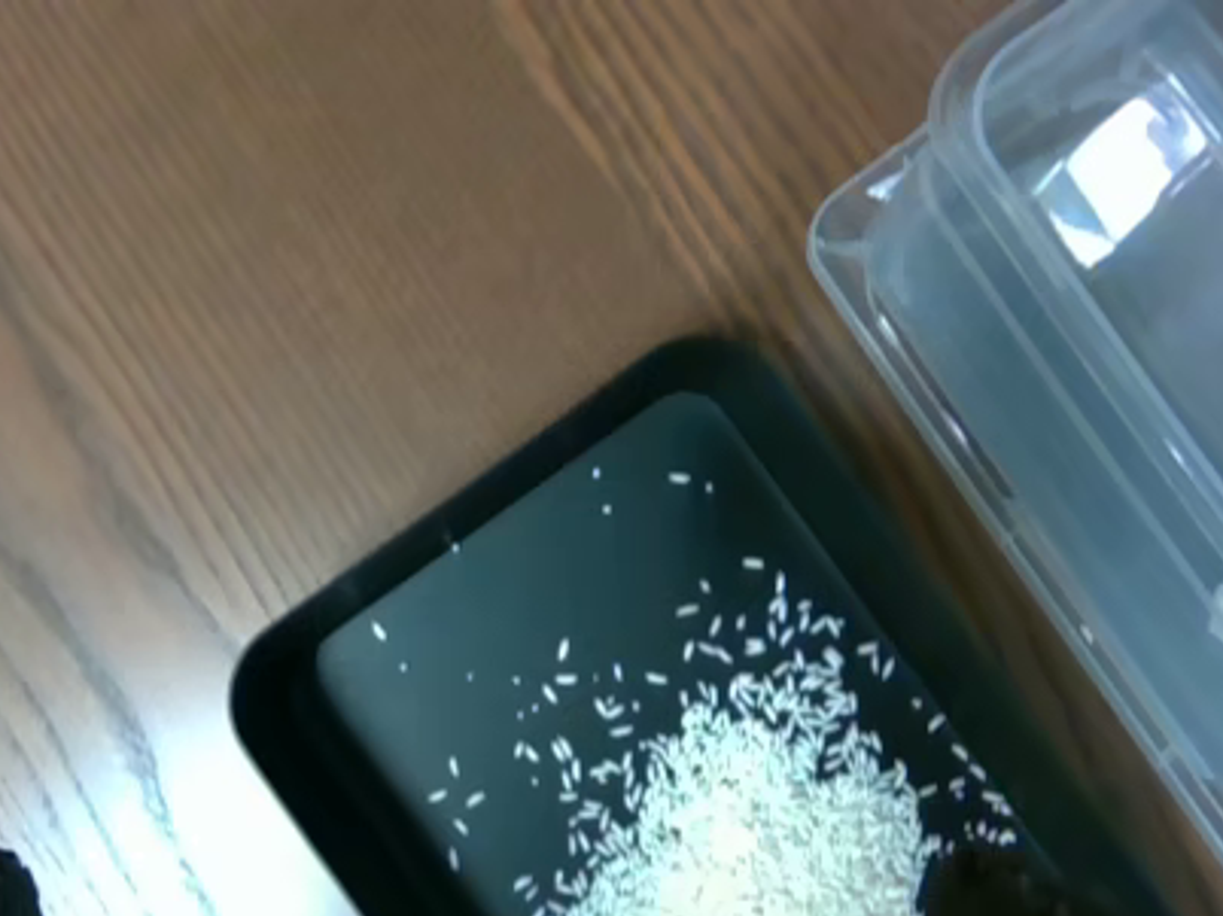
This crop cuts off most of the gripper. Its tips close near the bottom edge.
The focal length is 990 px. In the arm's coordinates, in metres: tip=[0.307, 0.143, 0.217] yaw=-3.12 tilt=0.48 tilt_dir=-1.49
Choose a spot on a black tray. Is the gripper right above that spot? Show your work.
Black tray: pixel (314, 716)
Going straight down, the gripper lands at: (492, 672)
Offset right in the image ≈ -0.058 m
Offset up in the image ≈ -0.015 m
Image right, in the arm's axes = (cos(yaw), sin(yaw)) = (cos(-3.12), sin(-3.12)) = (-1.000, -0.022)
Image up, in the arm's axes = (-sin(yaw), cos(yaw)) = (0.022, -1.000)
Move = offset right · image right + offset up · image up = -0.058 · (-1.000, -0.022) + (-0.015) · (0.022, -1.000) = (0.058, 0.016) m
New position = tip + move = (0.307, 0.143) + (0.058, 0.016) = (0.365, 0.159) m
Distance to move = √(0.058² + 0.016²) = 0.060 m
Lined up (within 0.02 m)? 0.060 ≥ 0.02, so no
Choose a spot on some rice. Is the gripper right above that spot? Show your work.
Rice: pixel (740, 884)
Going straight down, the gripper lands at: (492, 672)
Offset right in the image ≈ 0.080 m
Offset up in the image ≈ -0.067 m
Image right, in the arm's axes = (cos(yaw), sin(yaw)) = (cos(-3.12), sin(-3.12)) = (-1.000, -0.022)
Image up, in the arm's axes = (-sin(yaw), cos(yaw)) = (0.022, -1.000)
Move = offset right · image right + offset up · image up = 0.080 · (-1.000, -0.022) + (-0.067) · (0.022, -1.000) = (-0.081, 0.065) m
New position = tip + move = (0.307, 0.143) + (-0.081, 0.065) = (0.226, 0.208) m
Distance to move = √((-0.081)² + 0.065²) = 0.104 m
Lined up (within 0.02 m)? 0.104 ≥ 0.02, so no
